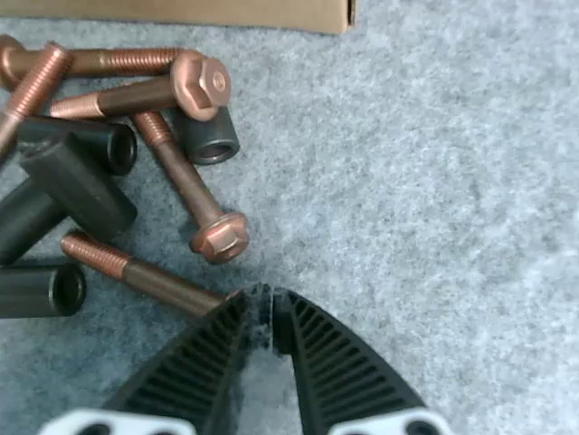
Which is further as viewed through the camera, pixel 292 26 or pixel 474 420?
pixel 292 26

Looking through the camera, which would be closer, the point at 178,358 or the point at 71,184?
the point at 178,358

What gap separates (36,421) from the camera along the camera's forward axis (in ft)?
0.458

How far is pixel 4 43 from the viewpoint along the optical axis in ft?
0.482

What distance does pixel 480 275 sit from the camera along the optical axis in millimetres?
132

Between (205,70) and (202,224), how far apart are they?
0.047 m

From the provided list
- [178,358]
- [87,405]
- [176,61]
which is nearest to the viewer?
[178,358]

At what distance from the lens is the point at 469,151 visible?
0.138 meters

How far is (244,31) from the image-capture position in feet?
0.501

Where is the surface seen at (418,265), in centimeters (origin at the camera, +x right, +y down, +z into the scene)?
(3.9, 1.5, 13.4)

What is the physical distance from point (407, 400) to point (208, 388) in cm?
4.1

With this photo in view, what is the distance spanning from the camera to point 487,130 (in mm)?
138

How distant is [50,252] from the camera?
0.148 m

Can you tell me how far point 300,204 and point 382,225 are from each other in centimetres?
2.9

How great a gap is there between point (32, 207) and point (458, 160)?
0.143 meters

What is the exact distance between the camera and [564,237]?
131 mm

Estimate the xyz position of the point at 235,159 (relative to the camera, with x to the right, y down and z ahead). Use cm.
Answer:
(-2.3, -2.1, 14.6)

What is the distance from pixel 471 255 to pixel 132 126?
12.7 centimetres

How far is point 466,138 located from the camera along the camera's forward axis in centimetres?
13.9

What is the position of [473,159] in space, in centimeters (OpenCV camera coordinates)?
(5.8, -1.9, 13.8)

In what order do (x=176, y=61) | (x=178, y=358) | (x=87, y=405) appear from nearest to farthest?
(x=178, y=358), (x=176, y=61), (x=87, y=405)

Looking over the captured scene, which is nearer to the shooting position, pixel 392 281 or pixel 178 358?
pixel 178 358
